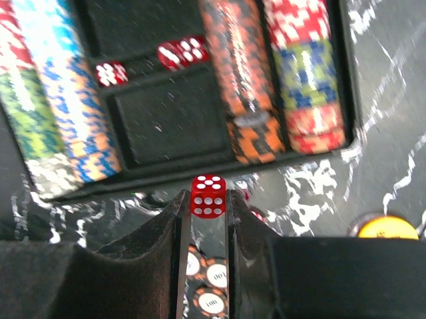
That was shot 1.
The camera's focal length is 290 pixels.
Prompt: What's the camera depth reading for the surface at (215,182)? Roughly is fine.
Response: about 0.15 metres

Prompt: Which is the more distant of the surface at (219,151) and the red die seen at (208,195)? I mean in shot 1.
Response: the surface at (219,151)

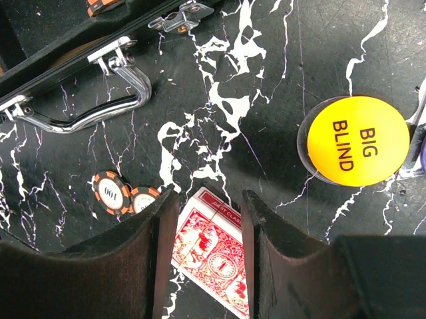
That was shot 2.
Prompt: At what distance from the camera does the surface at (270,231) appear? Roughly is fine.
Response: about 0.09 metres

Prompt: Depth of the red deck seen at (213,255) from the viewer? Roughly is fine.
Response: about 0.20 metres

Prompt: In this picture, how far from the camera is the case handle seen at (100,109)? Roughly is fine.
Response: about 0.21 metres

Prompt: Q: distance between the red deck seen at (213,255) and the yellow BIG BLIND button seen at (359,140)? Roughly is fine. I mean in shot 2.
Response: about 0.12 metres

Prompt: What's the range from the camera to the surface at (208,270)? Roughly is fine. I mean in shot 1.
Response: about 0.30 metres

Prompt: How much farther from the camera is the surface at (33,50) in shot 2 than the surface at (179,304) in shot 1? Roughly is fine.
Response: 0.12 metres

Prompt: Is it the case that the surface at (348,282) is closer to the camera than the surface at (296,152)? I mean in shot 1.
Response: yep

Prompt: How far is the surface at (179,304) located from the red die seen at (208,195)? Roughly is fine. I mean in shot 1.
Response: about 0.05 metres

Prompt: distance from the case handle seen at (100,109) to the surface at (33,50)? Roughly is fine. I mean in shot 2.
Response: about 0.07 metres

